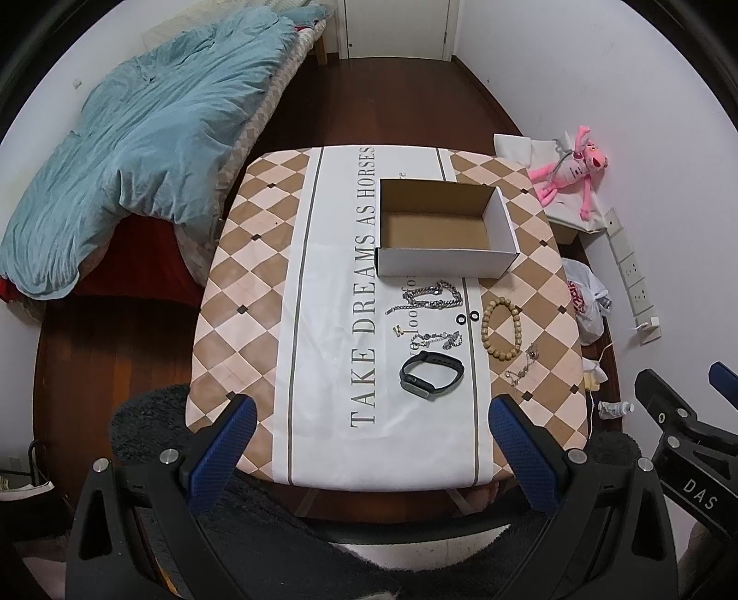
[request] Let me know the depth of the table located at (258,296).
[reply] around 14.7 inches
[request] distance from camera to the surface at (374,286)?
[reply] around 14.9 inches
[request] I need to know if the cardboard box located at (445,231) is closer than 8 inches to the camera. Write 1 for yes and 0 for no.
[reply] 0
